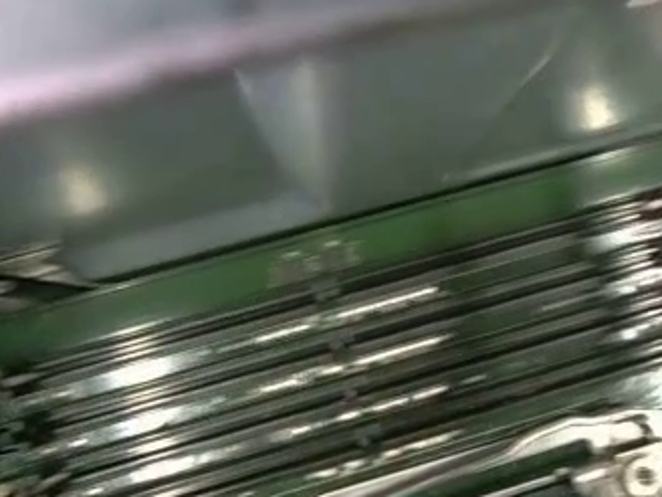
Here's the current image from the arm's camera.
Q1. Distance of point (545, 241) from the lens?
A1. 0.166 meters.

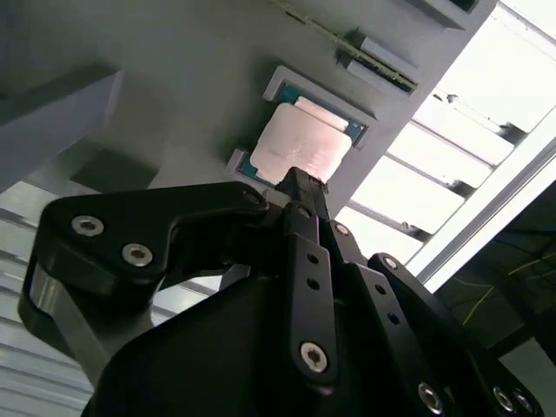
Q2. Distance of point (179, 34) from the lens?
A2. 0.164 meters.

